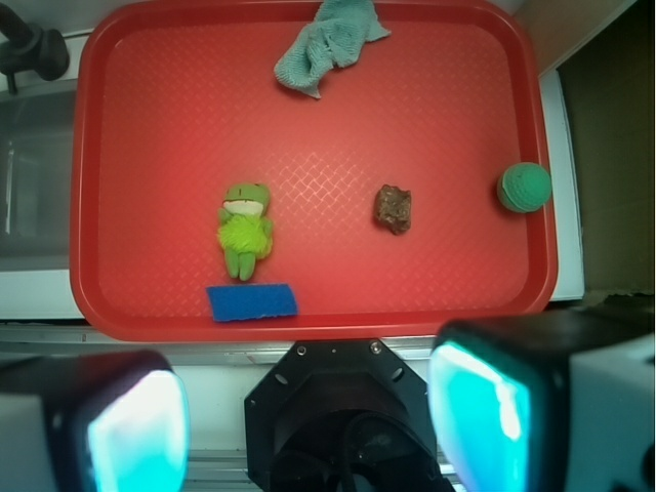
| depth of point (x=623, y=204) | 25.8 cm |
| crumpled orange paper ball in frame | No |
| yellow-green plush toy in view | Yes |
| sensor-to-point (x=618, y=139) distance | 25.7 cm |
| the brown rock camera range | 27.0 cm |
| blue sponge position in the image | (x=252, y=302) |
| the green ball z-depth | 26.2 cm |
